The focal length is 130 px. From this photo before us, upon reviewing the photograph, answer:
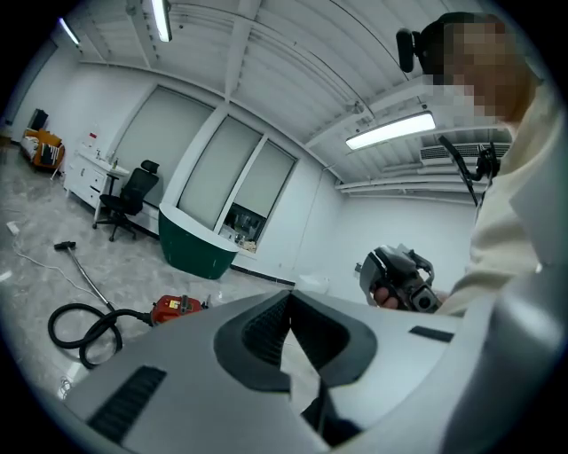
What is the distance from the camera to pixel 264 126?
2.206 metres

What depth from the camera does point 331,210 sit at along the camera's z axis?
3.030 m

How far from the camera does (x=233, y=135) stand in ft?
6.991

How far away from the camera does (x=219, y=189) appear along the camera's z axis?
221.5 cm

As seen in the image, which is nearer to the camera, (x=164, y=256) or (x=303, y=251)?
(x=164, y=256)

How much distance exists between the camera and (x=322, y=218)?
2.955 m

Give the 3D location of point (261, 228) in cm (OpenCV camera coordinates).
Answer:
(-50.7, 3.5, 266.3)

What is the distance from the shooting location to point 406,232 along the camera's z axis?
174.7 centimetres

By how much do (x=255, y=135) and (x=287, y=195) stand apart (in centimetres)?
135.2

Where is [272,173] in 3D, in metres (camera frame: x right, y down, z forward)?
(-0.274, -1.060, 2.561)

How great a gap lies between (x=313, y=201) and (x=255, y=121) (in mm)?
1980

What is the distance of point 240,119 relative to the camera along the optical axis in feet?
6.661

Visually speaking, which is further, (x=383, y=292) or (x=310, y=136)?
(x=310, y=136)

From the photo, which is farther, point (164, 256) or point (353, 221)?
point (353, 221)

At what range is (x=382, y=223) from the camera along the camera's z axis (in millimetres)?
2159

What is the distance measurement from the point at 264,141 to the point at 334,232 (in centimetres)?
242.8

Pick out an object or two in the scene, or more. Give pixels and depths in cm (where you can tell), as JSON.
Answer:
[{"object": "vacuum cleaner", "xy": [177, 309], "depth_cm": 55.4}, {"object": "office chair", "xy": [124, 199]}]

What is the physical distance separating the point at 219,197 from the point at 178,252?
1200 millimetres
